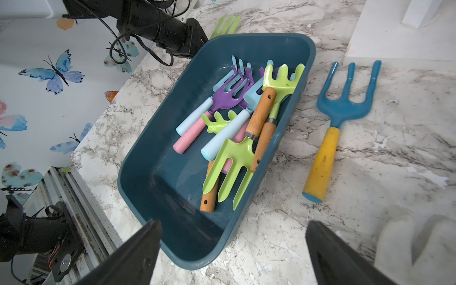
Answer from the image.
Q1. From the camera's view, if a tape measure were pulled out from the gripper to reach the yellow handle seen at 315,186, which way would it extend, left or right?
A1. right

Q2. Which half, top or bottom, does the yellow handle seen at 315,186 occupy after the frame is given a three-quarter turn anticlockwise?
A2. bottom

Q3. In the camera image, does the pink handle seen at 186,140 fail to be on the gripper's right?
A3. yes

